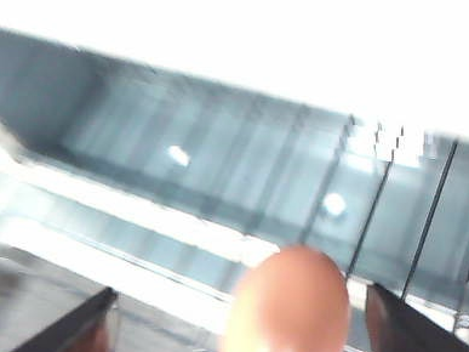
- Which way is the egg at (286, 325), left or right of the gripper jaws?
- With respect to the fingers, the egg at (286, 325) is located on the right.
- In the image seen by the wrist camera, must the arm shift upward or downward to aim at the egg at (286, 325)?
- In my own camera frame, to point at the egg at (286, 325) I have to go down.
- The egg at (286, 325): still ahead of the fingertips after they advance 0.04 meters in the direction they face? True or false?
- true
